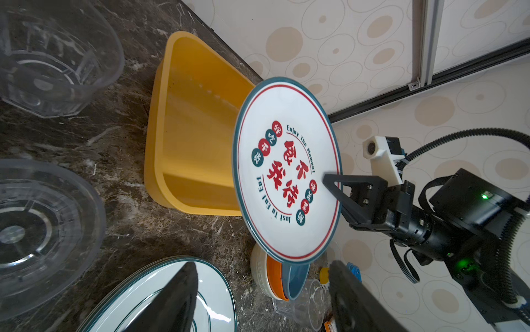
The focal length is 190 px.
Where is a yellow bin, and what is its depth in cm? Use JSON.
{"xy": [201, 90], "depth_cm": 34.6}
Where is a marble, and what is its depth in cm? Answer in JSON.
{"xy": [94, 143], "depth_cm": 21.7}
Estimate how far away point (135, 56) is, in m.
0.28
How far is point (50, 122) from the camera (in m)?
0.19
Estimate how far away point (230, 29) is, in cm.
47.8
